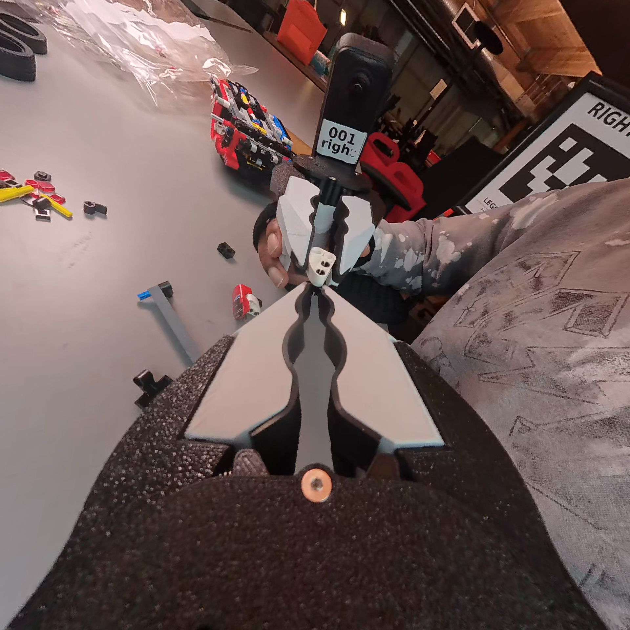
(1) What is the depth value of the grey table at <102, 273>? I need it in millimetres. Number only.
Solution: 199
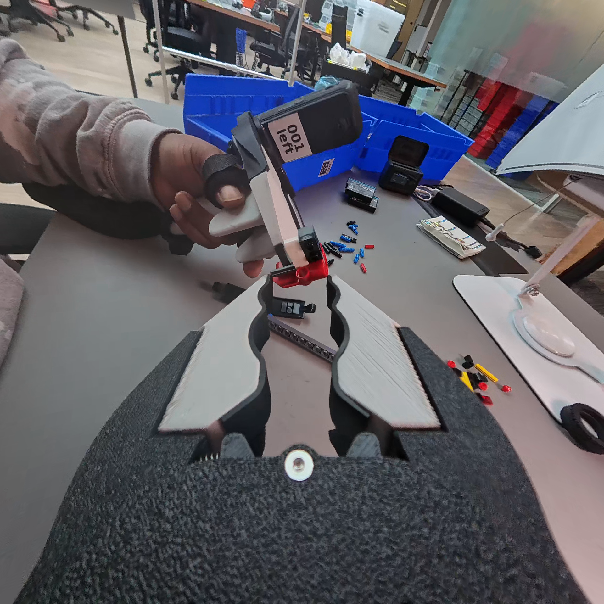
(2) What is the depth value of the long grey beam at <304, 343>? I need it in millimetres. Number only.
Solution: 234
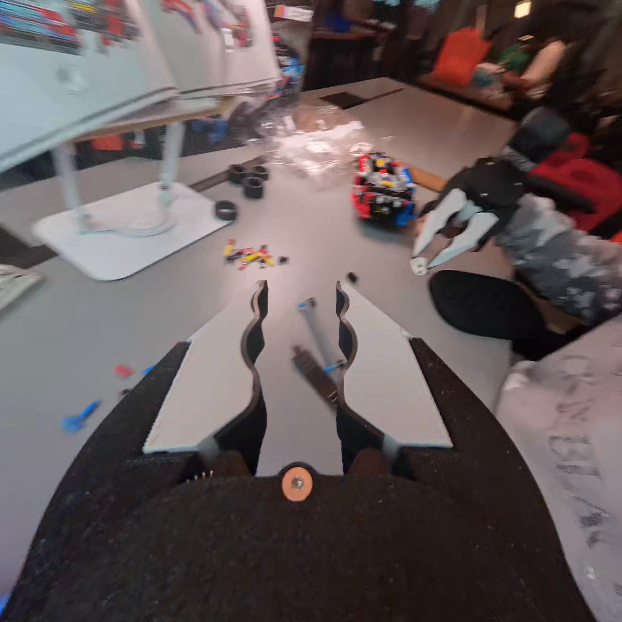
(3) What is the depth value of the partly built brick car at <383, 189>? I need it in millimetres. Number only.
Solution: 483
